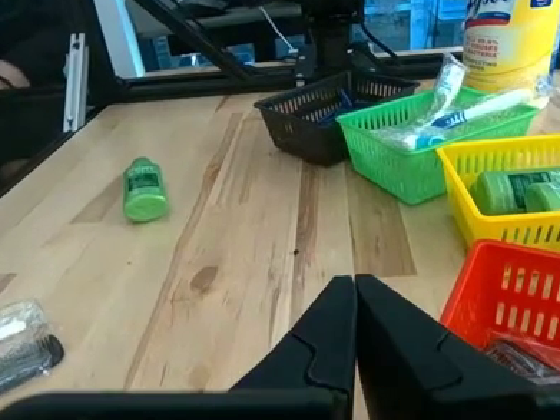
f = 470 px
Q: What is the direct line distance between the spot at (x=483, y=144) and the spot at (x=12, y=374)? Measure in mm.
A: 363
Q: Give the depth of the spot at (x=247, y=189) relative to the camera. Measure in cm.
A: 46.7
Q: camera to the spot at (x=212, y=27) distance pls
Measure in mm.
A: 1041
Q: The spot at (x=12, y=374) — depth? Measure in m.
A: 0.293
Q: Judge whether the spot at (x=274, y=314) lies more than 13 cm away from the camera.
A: yep
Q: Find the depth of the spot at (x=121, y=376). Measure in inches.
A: 11.3
